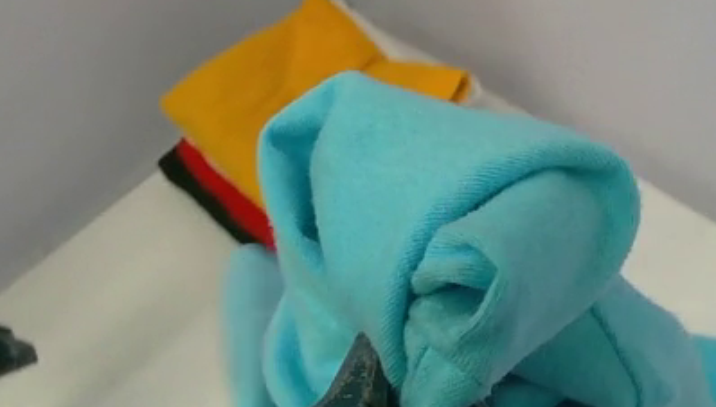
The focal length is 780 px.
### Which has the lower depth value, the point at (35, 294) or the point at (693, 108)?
the point at (693, 108)

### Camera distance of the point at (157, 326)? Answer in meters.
0.748 metres, roughly.

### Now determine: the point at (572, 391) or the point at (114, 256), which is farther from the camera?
The point at (114, 256) is more distant.

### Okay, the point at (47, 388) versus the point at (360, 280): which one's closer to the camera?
the point at (360, 280)

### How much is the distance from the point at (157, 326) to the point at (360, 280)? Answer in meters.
roughly 0.658 metres

